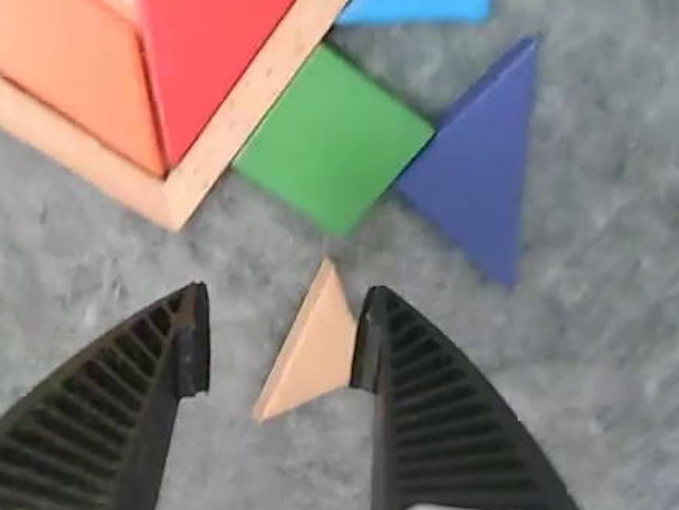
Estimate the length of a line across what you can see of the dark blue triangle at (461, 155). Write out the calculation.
True span ≈ 2.8 cm
Edges: (420, 152), (525, 162)
Span in pixels = √((525 − 420)² + (162 − 152)²) = 105 px
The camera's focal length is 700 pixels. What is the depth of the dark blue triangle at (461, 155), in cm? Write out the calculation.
Depth = focal length × true span / span in pixels = 700 × 2.8 / 105 = 18.7 cm
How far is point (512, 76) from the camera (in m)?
0.169
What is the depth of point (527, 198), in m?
0.187
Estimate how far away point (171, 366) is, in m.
0.109
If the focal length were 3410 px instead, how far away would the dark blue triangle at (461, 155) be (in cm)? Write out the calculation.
Depth = focal length × true span / span in pixels = 3410 × 2.8 / 105 = 90.9 cm
